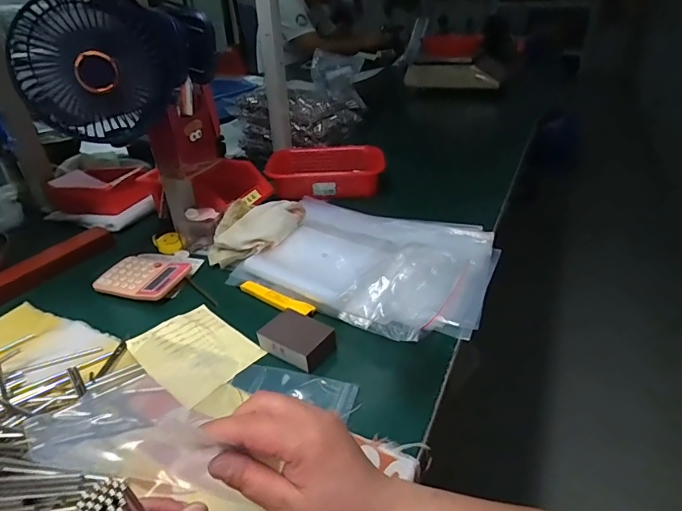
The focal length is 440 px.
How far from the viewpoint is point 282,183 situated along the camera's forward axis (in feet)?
2.96

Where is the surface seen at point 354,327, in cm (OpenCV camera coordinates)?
(1.5, 8.4, 51.3)

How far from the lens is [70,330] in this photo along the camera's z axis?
1.725ft

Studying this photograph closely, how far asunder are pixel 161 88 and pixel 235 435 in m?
0.43

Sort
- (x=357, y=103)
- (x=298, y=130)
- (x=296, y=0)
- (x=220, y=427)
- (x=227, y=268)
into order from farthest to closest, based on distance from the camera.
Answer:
(x=296, y=0) → (x=357, y=103) → (x=298, y=130) → (x=227, y=268) → (x=220, y=427)

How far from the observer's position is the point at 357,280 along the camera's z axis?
510 millimetres

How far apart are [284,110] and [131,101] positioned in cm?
38.7

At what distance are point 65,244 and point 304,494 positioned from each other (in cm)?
59.3

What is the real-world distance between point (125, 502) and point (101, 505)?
1.2 cm

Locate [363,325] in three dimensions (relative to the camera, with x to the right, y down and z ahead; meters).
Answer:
(0.026, 0.080, 0.506)

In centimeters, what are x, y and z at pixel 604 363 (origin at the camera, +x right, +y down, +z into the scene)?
(81.7, 33.4, 137.1)

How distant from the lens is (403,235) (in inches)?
26.65

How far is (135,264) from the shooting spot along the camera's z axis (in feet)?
2.05

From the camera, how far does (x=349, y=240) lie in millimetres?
622

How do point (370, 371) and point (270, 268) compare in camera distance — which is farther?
point (270, 268)

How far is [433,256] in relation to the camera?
1.827 ft

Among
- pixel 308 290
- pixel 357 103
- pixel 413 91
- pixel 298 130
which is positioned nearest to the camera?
pixel 308 290

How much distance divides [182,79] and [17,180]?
18.51 inches

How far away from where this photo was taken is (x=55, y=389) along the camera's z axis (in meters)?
0.45

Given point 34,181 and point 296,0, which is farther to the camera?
point 296,0

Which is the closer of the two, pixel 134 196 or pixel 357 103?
pixel 134 196

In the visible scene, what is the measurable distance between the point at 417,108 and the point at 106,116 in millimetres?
1386

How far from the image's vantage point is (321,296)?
0.53 meters
